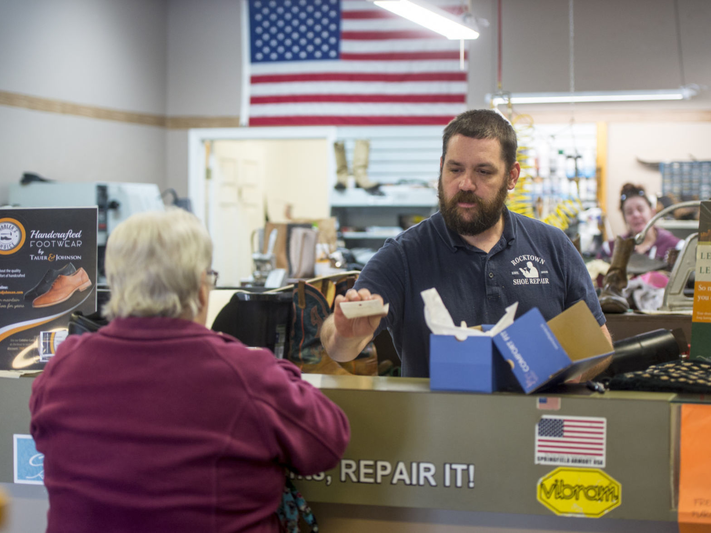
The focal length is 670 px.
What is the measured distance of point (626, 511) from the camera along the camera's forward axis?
130 cm

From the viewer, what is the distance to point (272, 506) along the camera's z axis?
1164 mm

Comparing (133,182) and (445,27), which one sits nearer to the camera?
(445,27)

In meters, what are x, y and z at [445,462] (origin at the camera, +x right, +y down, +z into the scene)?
(0.18, 0.40, 1.35)

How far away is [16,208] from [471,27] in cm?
293

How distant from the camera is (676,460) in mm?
1287

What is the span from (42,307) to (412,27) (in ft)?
20.8

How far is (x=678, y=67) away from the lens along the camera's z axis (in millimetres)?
7112

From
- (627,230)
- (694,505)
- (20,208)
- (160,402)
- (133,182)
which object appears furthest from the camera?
(133,182)

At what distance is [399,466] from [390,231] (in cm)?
590

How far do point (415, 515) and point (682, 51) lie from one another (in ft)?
23.7

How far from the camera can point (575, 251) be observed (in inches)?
76.3

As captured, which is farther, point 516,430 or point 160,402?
point 516,430

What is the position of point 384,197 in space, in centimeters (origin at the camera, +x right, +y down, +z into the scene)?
(32, -75, 726)

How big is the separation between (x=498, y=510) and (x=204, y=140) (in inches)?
291

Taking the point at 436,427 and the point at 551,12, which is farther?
the point at 551,12

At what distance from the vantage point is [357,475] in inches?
54.6

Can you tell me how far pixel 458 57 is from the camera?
7326 millimetres

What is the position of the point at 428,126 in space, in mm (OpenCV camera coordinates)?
(815, -1556, 7391)

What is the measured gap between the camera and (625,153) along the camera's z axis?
23.5ft

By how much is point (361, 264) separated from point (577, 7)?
3851 millimetres

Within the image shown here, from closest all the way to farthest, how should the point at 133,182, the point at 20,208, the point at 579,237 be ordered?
the point at 20,208 < the point at 579,237 < the point at 133,182

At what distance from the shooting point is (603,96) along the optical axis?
6337 millimetres
